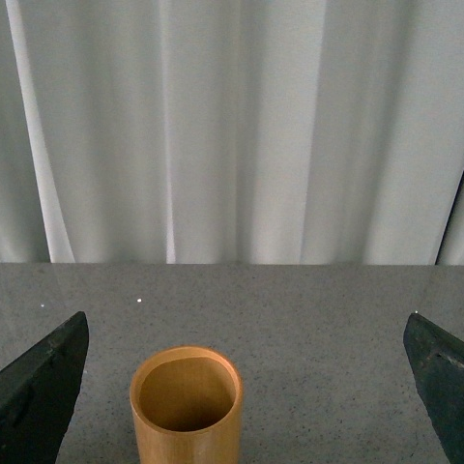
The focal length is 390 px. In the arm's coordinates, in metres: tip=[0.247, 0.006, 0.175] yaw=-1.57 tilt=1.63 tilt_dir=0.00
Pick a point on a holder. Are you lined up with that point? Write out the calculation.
Holder: pixel (186, 406)
Spot straight below the gripper: below the image
Error right in the image ~ -0.032 m
Error up in the image ~ 0.149 m
Image right, in the arm's axes = (cos(yaw), sin(yaw)) = (cos(-1.57), sin(-1.57)) = (0.001, -1.000)
Image up, in the arm's axes = (-sin(yaw), cos(yaw)) = (1.000, 0.001)
Move = error right * image right + error up * image up = -0.032 * (0.001, -1.000) + 0.149 * (1.000, 0.001) = (0.149, 0.032) m
Goal = tip + move = (0.247, 0.006) + (0.149, 0.032) = (0.396, 0.038) m
Length of the move = sqrt(0.149**2 + 0.032**2) = 0.152 m
Lined up (within 0.02 m)? 0.152 >= 0.02, so no
